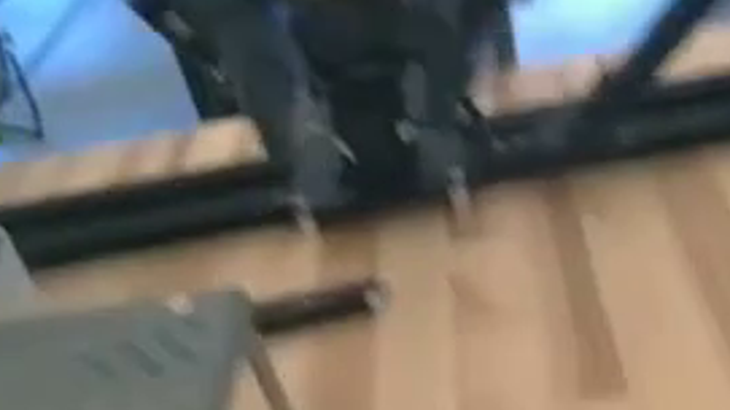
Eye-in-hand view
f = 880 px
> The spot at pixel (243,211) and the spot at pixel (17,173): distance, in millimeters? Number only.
277
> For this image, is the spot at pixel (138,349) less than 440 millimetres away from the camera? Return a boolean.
true
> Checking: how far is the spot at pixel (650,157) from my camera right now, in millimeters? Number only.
586
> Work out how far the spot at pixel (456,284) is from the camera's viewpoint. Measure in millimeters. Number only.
525
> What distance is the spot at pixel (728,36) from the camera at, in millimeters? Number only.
676
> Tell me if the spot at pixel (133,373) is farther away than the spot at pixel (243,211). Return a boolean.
false
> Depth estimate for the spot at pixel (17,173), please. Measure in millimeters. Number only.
800
